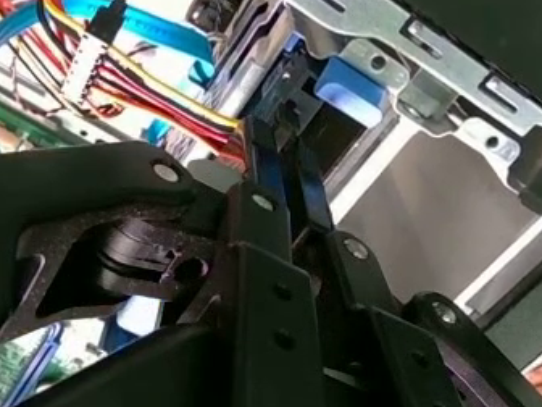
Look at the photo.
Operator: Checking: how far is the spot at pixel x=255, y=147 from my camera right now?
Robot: around 14.6 centimeters
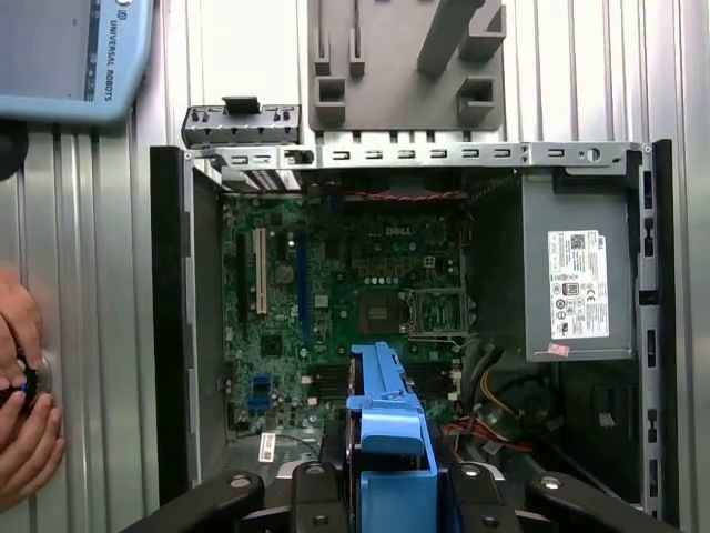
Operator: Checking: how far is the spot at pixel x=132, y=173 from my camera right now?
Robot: around 45.9 centimeters
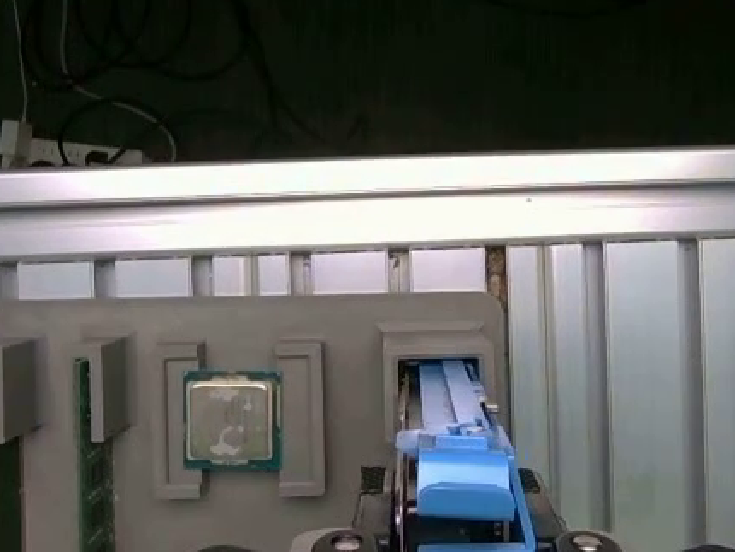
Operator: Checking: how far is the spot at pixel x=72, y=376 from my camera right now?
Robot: around 25.1 centimeters
